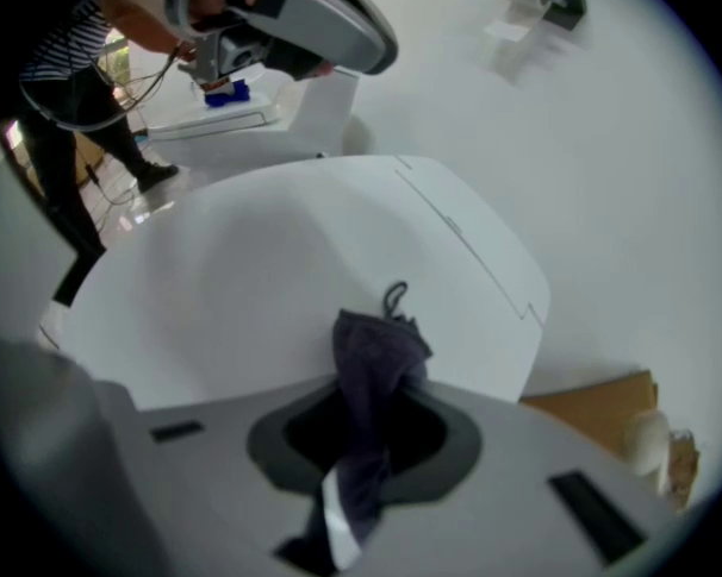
What's the camera depth reading for pixel 349,294? A rough figure will do. Tell me briefly. -> Along the camera's viewing axis, pixel 349,294 is 14 cm out.
As seen in the photo, which lies farther from the camera: pixel 498,212 or pixel 298,208? Tell me briefly. -> Seen from the camera, of pixel 498,212 and pixel 298,208 the further one is pixel 498,212.
Quick one: pixel 228,237 or pixel 515,350, which is farther out from the camera? Tell me briefly. -> Comparing how far pixel 515,350 and pixel 228,237 are from the camera, the farther is pixel 515,350.
Tell me how far it is between pixel 228,237 and pixel 349,294. A rough figure will do. Tell me briefly. -> The straight-line distance between pixel 228,237 and pixel 349,294 is 12 cm.
How far back from the lens is pixel 502,350? A rough figure will do. Tell me briefly. -> Measured from the camera, pixel 502,350 is 16 cm away.
Depth to pixel 298,314, please. A rough figure will do. Tell me briefly. -> The estimated depth of pixel 298,314 from the camera is 12 cm.
Give me the direct distance from pixel 298,208 to pixel 298,314. A rough figure will do. Tell me briefly. -> The real-world distance between pixel 298,208 and pixel 298,314 is approximately 11 cm.
